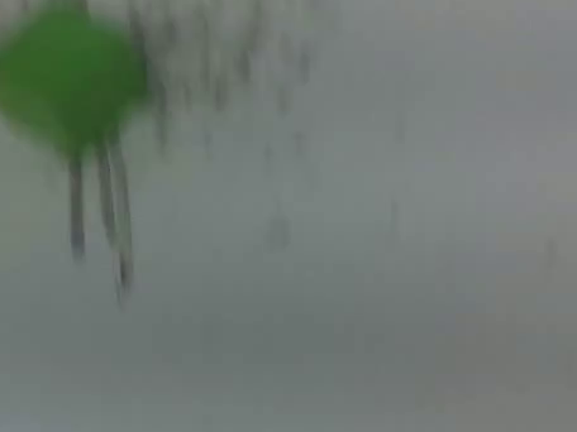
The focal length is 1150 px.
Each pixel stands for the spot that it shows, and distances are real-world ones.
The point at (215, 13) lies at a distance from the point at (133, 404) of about 16.2 cm.
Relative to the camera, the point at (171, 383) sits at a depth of 34.6 cm.
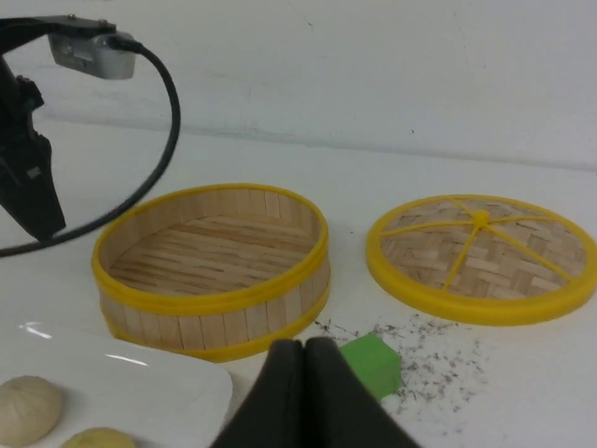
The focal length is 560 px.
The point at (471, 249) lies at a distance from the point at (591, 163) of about 31.8 cm.
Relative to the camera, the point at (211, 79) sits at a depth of 92.5 cm.
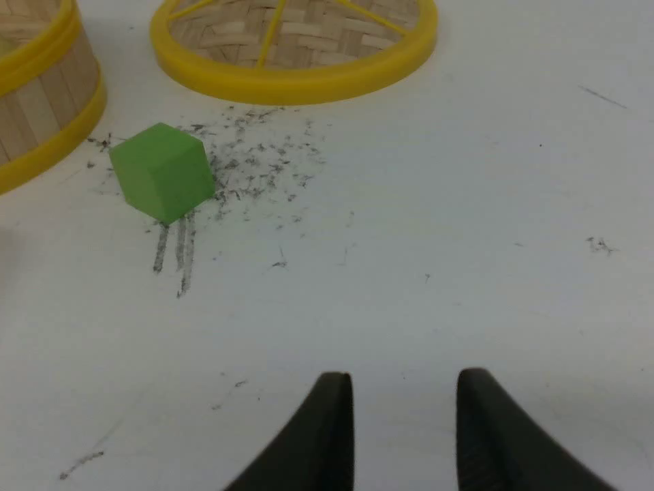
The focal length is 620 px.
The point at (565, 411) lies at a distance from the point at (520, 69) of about 28.9 cm.
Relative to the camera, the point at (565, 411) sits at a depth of 23.5 cm.
